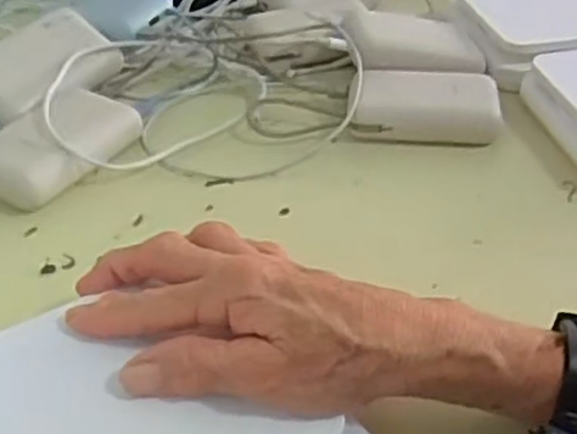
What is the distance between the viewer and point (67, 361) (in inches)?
13.66

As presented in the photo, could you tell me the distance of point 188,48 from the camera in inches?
23.13

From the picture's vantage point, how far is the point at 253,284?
320 mm

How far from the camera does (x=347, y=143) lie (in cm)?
51.5

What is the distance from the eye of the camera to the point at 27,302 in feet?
1.395

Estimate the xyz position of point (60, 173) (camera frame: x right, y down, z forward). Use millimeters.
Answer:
(-136, -26, 477)

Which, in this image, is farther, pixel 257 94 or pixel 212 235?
pixel 257 94

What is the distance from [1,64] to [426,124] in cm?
28.8

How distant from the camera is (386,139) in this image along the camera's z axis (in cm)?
51.7

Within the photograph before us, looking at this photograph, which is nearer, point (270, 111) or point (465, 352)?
point (465, 352)

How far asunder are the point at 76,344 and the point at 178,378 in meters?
0.061

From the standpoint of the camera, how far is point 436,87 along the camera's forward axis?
1.742 feet

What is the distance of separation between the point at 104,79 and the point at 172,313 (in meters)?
0.289

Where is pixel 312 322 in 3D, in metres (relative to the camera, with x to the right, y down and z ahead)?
(0.010, 0.042, 0.308)

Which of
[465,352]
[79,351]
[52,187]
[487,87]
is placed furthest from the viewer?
[487,87]

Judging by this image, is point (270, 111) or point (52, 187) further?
point (270, 111)

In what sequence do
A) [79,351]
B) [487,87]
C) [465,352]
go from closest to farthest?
[465,352], [79,351], [487,87]

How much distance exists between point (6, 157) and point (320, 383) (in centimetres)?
27.3

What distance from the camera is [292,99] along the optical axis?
1.820ft

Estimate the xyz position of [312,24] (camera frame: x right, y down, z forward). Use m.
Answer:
(0.018, -0.143, 0.581)

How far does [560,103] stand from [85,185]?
1.025ft

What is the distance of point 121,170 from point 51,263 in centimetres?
8.2

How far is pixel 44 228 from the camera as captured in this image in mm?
464
